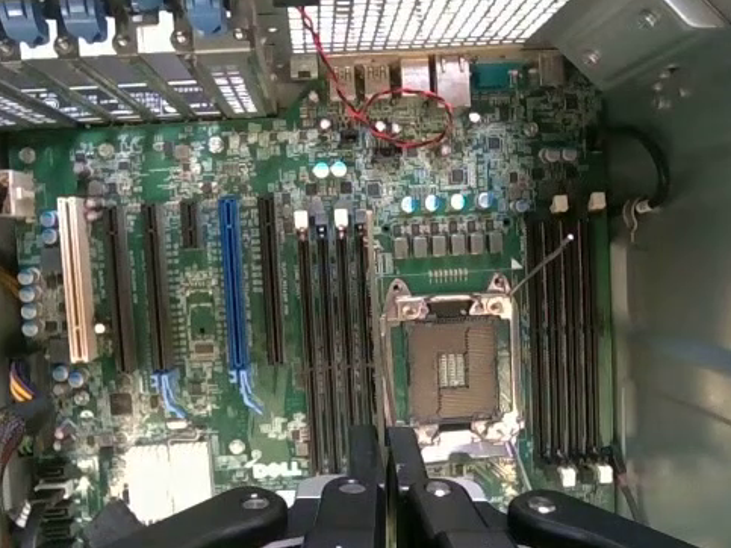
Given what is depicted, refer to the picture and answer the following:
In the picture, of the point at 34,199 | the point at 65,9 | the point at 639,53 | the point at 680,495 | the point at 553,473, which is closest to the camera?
the point at 65,9

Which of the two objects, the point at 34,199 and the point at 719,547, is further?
the point at 34,199

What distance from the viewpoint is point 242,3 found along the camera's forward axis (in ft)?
0.67

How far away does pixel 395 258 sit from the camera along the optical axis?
32.4cm

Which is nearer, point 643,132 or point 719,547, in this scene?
point 719,547

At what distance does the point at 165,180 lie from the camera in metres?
0.32

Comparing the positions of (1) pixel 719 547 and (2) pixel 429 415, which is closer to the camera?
(1) pixel 719 547

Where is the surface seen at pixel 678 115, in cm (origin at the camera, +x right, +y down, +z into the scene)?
(13.7, -6.9, 26.7)

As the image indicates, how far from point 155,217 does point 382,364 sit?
0.474 feet

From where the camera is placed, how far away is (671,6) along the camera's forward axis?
0.642 feet

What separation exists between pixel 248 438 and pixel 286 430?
2.1cm

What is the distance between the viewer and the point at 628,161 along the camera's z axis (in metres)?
0.31

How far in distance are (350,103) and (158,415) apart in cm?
19.9

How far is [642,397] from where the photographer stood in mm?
316

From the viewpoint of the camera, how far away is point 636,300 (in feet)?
1.05

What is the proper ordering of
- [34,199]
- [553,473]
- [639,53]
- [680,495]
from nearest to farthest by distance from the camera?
1. [639,53]
2. [680,495]
3. [34,199]
4. [553,473]

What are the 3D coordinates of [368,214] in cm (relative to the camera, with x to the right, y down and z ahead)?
(0.1, -3.0, 30.5)

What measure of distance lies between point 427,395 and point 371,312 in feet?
0.18

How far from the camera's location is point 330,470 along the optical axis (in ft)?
1.07

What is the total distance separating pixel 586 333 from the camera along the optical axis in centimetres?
33.8

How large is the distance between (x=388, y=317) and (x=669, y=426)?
14.7cm

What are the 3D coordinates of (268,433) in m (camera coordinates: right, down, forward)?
(-0.054, 0.089, 0.328)

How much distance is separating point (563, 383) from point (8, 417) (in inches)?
11.04
